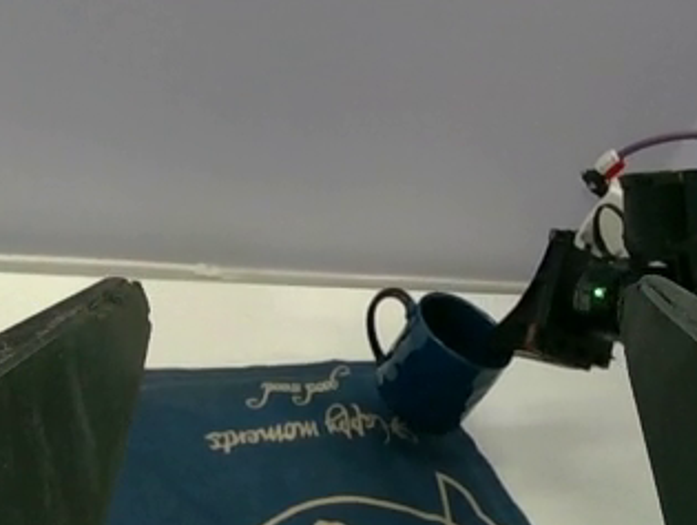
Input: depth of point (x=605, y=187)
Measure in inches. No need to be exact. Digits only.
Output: 26
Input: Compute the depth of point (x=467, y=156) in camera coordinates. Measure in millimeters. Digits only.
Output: 923
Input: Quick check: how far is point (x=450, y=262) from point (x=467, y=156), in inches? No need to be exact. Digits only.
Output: 6
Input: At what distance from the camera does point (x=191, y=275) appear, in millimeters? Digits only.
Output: 859
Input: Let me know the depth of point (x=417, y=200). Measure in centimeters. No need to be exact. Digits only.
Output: 94
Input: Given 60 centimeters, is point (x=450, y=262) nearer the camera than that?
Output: No
